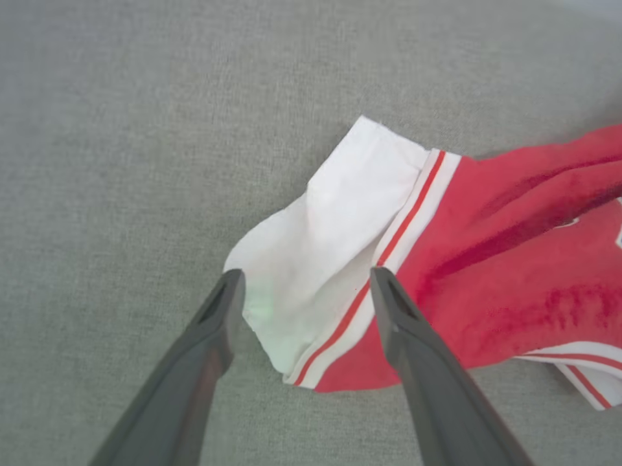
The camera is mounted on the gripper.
camera-to-white sleeve at (321, 253) distance (inches) = 6
greater camera distance (point (349, 267), point (611, 108)) = point (611, 108)
nearest pick (point (169, 221), point (499, 83)) = point (169, 221)
deeper object, point (4, 197) vs point (584, 47) = point (584, 47)
distance from camera to point (115, 159) (inches) = 7
